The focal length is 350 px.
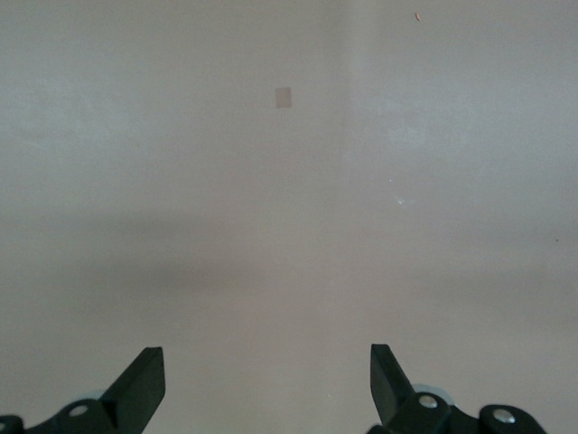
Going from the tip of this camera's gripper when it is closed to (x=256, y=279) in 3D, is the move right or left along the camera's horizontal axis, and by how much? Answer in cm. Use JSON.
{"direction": "left", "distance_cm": 4.9}

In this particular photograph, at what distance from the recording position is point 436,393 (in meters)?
0.623

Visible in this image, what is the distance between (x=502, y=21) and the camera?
0.520 m

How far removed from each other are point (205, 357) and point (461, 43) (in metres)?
0.653

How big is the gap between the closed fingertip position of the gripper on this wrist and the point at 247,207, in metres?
0.410

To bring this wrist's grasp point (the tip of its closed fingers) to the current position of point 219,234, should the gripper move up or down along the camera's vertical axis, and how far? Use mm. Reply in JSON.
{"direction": "up", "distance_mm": 40}

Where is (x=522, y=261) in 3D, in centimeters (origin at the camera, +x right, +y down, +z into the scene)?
(38.8, 6.9, 58.4)

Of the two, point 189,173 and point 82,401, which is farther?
point 189,173

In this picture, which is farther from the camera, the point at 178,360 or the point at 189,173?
the point at 178,360

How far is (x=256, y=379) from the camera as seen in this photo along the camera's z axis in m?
0.613

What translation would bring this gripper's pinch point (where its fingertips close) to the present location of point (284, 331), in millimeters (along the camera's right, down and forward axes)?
(-3, 127, 434)

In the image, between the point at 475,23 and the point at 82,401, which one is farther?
the point at 475,23

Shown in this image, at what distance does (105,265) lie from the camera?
22.57 inches

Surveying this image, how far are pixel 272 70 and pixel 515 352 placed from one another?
2.068 feet

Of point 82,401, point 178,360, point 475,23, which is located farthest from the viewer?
point 178,360

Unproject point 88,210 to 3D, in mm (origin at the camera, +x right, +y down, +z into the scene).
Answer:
(-327, -17, 557)

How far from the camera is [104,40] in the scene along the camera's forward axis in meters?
0.515

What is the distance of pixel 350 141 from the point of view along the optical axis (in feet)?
1.792

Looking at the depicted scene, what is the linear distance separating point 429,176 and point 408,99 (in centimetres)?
12.5

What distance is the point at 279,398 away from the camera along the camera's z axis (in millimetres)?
620

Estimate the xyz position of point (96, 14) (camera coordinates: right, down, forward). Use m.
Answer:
(-0.287, -0.303, 0.509)

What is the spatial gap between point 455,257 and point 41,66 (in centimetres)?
71.2

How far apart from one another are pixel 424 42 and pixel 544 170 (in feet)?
0.922

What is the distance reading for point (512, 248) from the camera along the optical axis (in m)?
0.580

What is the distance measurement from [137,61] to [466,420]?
0.587 metres

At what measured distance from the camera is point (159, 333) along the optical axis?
1.953 feet

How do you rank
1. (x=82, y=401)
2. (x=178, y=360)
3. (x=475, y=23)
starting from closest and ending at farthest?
(x=82, y=401)
(x=475, y=23)
(x=178, y=360)
